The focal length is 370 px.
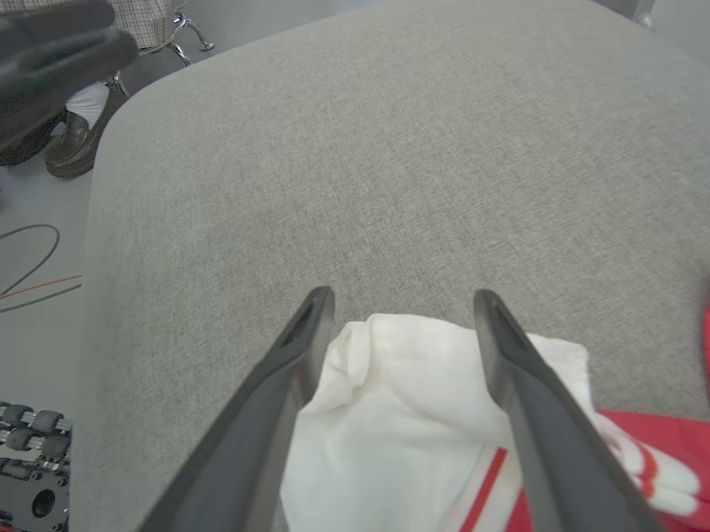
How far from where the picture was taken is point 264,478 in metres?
0.07

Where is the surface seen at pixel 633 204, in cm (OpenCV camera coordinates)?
(14.4, -3.2, 17.4)

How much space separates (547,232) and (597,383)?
7.5 cm

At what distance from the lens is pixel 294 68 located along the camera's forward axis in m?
0.32

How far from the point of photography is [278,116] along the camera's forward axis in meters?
0.28

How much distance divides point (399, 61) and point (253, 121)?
0.12 m

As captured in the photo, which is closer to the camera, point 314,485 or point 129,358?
point 314,485

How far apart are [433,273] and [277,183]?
0.12 metres

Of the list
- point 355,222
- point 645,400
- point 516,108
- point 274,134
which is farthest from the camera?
point 274,134

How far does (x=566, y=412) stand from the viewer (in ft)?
0.20

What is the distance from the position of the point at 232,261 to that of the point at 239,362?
0.06m

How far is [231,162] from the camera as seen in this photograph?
0.26m

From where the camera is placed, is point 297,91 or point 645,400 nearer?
point 645,400

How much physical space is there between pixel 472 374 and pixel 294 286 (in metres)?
0.10

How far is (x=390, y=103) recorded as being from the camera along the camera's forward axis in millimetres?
257

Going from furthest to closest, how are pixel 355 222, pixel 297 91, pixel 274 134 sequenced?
1. pixel 297 91
2. pixel 274 134
3. pixel 355 222

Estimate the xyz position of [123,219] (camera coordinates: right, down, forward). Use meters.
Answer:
(-0.162, -0.033, 0.268)

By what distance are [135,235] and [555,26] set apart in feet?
1.18

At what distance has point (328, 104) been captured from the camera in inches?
10.73

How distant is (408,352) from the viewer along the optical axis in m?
0.14

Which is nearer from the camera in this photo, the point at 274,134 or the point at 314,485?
the point at 314,485

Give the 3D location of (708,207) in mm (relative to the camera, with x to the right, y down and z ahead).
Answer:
(180, -30, 165)

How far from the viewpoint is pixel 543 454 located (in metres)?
0.06
